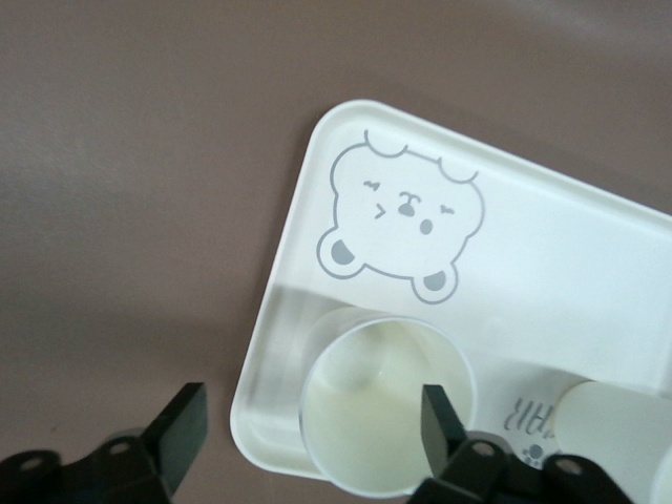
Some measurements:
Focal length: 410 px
1. What's the depth of the spot at (539,114) in this frame in cm?
26.8
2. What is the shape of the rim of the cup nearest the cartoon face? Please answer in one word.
Round
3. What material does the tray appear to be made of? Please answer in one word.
Plastic
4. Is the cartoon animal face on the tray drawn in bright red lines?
No, the lines are grey.
5. distance the tray near (566,274) and the spot at (201,20)
Use cm.
27.8
